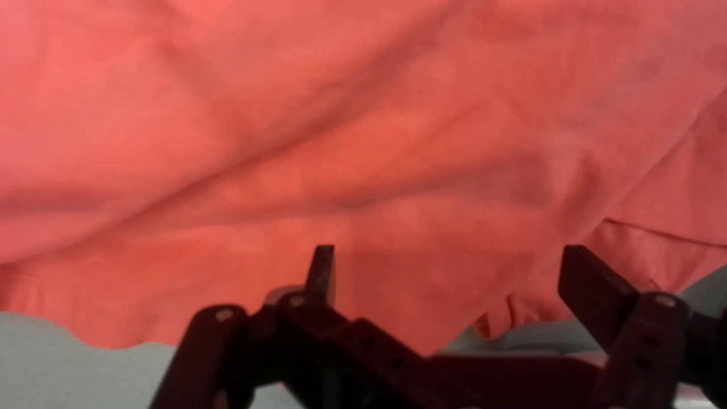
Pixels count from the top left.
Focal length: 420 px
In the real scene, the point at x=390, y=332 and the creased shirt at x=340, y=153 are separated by ten centimetres, point to point.
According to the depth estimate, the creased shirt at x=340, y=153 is sixteen centimetres from the camera.
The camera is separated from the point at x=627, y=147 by seventeen centimetres.
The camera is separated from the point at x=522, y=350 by twenty-three centimetres.
